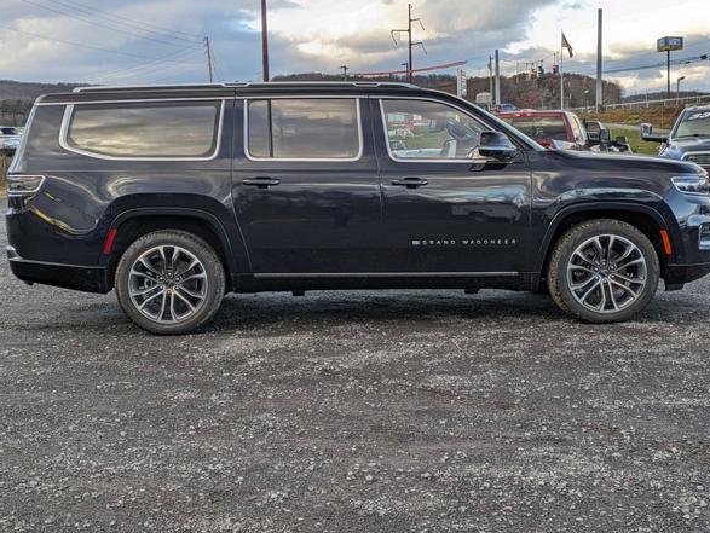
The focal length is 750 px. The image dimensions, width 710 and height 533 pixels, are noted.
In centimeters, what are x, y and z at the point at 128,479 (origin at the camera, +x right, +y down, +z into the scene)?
(-101, 95, 333)

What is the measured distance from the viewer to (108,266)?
584 cm

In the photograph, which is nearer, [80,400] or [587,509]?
[587,509]

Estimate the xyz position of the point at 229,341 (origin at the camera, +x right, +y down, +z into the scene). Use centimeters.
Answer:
(-96, 57, 571)

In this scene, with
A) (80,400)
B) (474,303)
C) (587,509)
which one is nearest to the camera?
(587,509)

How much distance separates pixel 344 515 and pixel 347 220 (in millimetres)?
3136

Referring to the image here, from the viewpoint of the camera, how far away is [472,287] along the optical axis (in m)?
6.01

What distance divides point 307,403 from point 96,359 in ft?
6.07

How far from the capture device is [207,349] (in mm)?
5472

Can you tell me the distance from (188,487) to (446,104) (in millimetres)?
3882

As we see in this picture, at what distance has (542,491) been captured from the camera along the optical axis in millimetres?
3170

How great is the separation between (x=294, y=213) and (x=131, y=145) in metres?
1.40

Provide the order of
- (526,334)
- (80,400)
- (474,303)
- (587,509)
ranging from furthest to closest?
1. (474,303)
2. (526,334)
3. (80,400)
4. (587,509)

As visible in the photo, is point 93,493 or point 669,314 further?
point 669,314

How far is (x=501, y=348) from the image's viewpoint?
5.36m

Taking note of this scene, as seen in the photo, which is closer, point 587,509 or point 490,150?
point 587,509

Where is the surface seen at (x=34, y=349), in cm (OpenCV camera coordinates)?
(-237, 62, 551)

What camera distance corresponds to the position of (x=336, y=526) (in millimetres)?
2908

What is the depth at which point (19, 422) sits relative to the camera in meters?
4.04

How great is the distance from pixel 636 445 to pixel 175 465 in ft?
7.23

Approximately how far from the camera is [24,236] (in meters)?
5.82

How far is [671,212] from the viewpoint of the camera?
19.5ft

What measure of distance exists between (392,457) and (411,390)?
3.12 feet
